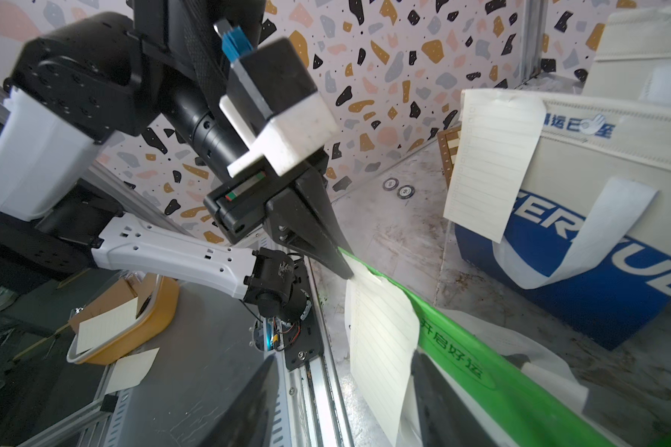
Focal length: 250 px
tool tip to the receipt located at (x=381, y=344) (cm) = 9.6
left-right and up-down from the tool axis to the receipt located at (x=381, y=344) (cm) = 2.4 to the right / 6.7 down
